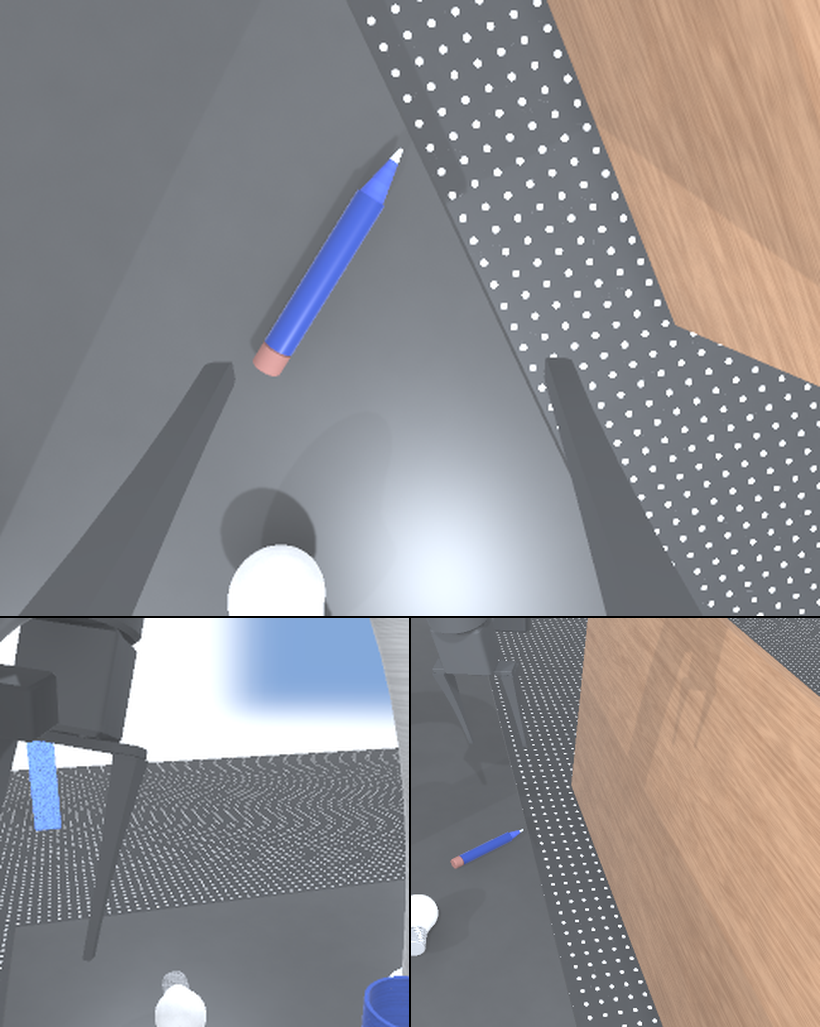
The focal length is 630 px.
distance the marker located at (x=325, y=271) to the surface at (x=752, y=514): 111.3 cm
distance the surface at (x=718, y=585) to the surface at (x=812, y=487): 24.6 cm
distance the surface at (x=16, y=457) to the surface at (x=72, y=469): 2.6 cm
distance the surface at (x=489, y=26) to the surface at (x=298, y=173): 70.7 cm
the marker located at (x=325, y=271) depth (from camera): 29.9 cm
closer one (the surface at (x=489, y=26), the surface at (x=812, y=487)): the surface at (x=489, y=26)
